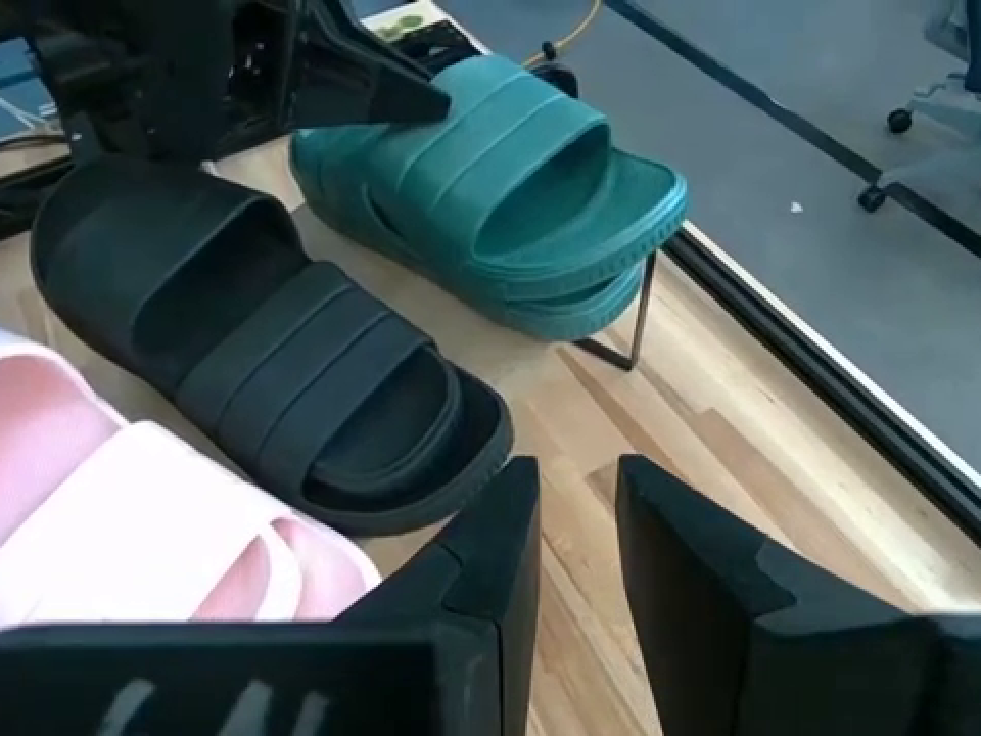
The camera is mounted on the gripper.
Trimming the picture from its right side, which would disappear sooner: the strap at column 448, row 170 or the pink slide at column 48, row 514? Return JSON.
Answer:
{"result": "the strap"}
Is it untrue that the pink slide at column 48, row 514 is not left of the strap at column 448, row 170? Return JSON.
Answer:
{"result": "yes"}
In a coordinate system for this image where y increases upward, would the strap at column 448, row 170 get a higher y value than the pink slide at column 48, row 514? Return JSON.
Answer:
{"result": "yes"}
